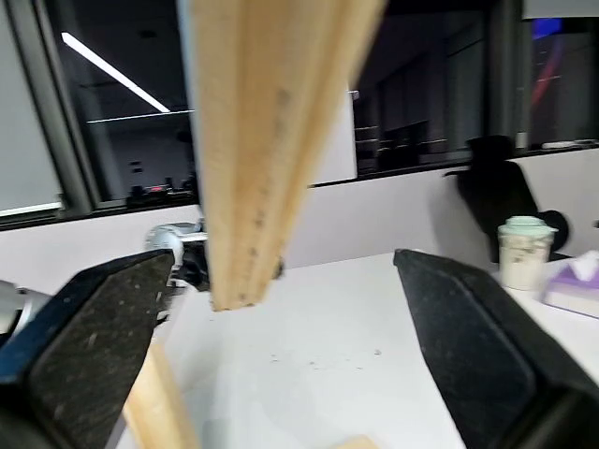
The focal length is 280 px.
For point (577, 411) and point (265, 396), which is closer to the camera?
point (577, 411)

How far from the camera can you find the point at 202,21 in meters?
0.063

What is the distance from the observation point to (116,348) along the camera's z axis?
0.069 metres

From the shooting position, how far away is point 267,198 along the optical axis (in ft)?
0.364

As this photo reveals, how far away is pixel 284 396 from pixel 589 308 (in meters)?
0.564

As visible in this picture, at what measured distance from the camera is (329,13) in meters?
0.066

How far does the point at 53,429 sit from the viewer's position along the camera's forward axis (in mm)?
53

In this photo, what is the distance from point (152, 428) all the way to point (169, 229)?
0.614 feet

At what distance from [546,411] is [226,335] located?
0.611 meters

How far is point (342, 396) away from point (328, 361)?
0.075 meters

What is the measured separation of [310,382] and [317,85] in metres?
0.453

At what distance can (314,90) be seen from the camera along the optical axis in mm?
80

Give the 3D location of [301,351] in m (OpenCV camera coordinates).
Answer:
(0.015, 0.202, 0.520)

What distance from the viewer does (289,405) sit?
0.407 meters

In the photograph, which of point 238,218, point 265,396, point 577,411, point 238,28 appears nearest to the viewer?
point 577,411

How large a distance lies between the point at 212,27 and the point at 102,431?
9.6 centimetres

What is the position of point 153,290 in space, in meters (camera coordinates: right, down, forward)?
(-0.042, 0.015, 0.086)

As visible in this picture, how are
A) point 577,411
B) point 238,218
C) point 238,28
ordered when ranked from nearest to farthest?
point 577,411 → point 238,28 → point 238,218

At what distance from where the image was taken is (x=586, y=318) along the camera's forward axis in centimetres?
50.6

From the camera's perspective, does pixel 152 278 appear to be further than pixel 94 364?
Yes

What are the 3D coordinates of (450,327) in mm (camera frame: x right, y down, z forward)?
(38, 21, 69)

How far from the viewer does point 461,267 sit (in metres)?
0.074

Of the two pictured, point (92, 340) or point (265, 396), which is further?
point (265, 396)
